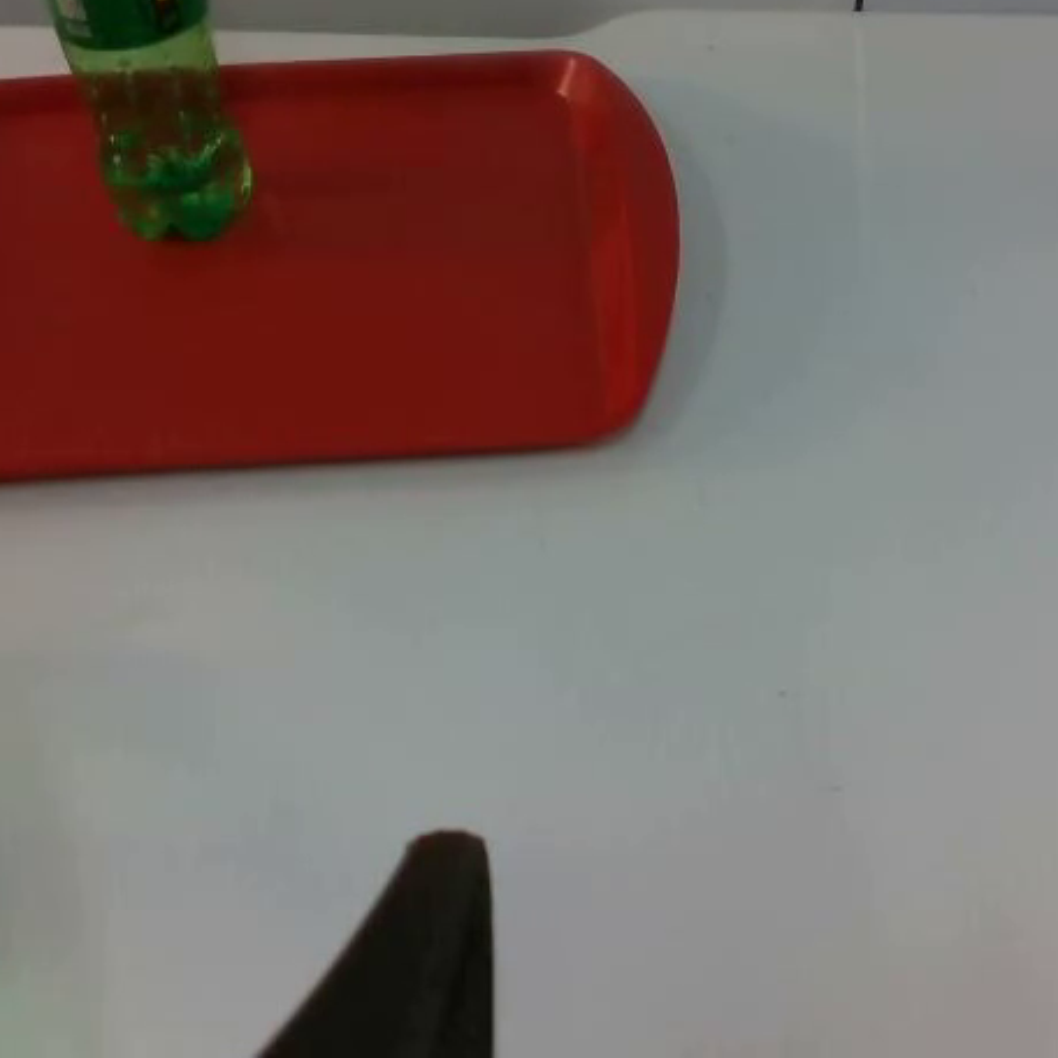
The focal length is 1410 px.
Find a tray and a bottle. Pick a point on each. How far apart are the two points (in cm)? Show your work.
Tray: at (444, 279), depth ~ 59.6 cm
Bottle: at (128, 3), depth ~ 53.0 cm
Gap across the image ~ 14.3 cm
Depth gap = 59.6 - 53.0 = 6.6 cm
Distance = sqrt(gap across the image**2 + depth gap**2) = sqrt(14.3**2 + 6.6**2) = 15.7 cm
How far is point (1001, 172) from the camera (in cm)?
63.2
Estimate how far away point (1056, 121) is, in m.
0.654
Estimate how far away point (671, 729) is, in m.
0.454
